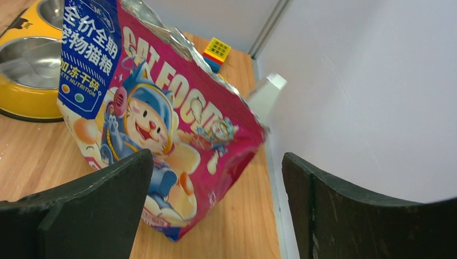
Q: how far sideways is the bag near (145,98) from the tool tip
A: 8.4 cm left
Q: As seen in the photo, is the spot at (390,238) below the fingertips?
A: yes
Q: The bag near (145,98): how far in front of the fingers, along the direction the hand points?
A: about 10.7 cm
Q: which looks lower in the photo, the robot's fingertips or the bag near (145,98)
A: the robot's fingertips
